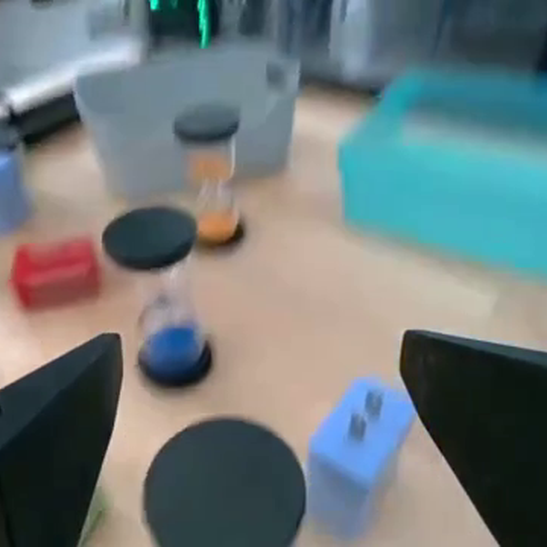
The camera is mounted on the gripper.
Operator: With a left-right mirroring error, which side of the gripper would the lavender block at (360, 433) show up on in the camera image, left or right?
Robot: Left
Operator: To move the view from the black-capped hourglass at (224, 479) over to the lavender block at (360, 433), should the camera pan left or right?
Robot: Right
